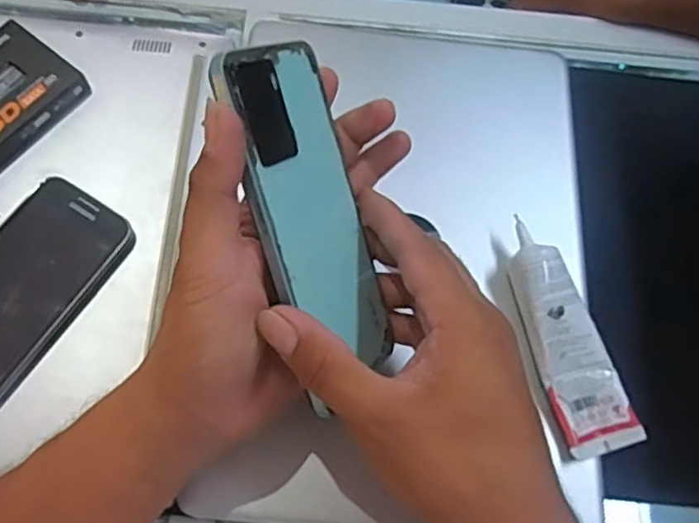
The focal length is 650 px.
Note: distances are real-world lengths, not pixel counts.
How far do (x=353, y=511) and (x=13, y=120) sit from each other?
0.30 meters

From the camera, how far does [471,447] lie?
258 millimetres

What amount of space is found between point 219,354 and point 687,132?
35.8cm

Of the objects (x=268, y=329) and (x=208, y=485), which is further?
(x=208, y=485)

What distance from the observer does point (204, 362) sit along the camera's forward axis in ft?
0.85

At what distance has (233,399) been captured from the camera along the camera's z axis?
27.9 centimetres

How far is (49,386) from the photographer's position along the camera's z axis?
360 millimetres

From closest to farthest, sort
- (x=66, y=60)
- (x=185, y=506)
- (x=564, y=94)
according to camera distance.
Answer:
(x=185, y=506) < (x=66, y=60) < (x=564, y=94)

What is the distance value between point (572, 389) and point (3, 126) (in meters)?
0.37

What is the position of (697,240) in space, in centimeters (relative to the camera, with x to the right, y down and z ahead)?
(21.9, -1.4, 42.7)

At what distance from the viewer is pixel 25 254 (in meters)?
0.37

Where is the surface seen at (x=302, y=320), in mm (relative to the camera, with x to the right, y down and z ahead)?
(-19, 24, 264)

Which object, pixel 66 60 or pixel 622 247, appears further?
pixel 622 247

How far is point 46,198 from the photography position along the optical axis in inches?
14.84

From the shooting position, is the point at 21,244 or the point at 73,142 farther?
the point at 73,142

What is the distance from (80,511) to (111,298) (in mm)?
133

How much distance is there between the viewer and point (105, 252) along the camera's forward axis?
0.37 meters

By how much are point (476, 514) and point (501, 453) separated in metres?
0.03

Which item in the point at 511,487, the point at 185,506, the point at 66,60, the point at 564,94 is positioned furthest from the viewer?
the point at 564,94

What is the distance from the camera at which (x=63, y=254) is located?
14.44 inches

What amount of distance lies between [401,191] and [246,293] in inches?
7.30

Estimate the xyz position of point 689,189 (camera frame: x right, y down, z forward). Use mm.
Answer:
(217, -47, 432)

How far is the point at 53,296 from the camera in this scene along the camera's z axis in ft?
1.17
